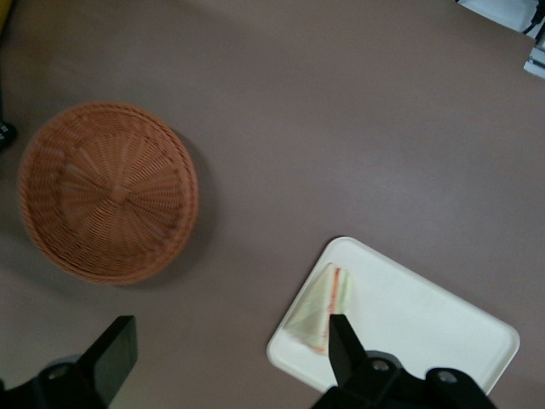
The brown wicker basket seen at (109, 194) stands 5 cm high.
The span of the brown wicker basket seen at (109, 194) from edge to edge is 29 cm.
